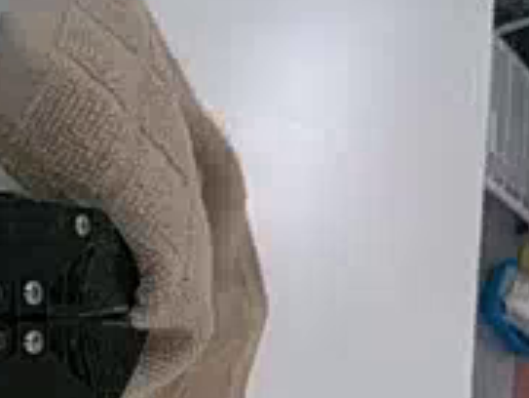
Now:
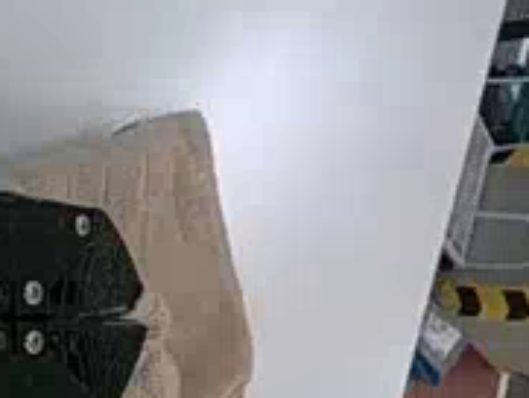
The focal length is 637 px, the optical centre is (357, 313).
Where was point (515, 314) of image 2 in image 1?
out of view
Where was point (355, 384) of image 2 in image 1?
[403, 347]
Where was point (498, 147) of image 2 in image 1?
out of view
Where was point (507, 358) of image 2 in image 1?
out of view
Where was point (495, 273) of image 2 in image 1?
out of view
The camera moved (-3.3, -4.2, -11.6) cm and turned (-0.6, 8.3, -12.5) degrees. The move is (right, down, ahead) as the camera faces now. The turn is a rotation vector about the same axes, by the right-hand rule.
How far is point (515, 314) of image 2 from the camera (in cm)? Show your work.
In image 1: out of view, so can't triangulate
Depth by eye ~ 230.3 cm
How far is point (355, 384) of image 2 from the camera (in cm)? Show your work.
In image 1: (403, 347)
Lens distortion: small
Corrected for the turn = (403, 347) rotated by (0.6, -8.3, 12.5) degrees = (304, 339)
Disparity in x = 304 - 355 = -51 px
Pixels from centre = 304 - 357 = -53 px
Depth = (focal length * move right - pixels from centre * move ahead) / disparity = (637 * (-3.3) - (-53) * (-11.6)) / (-51) = (-2102.1 - 614.8) / (-51) = -2716.9 / (-51) = 53.3 cm
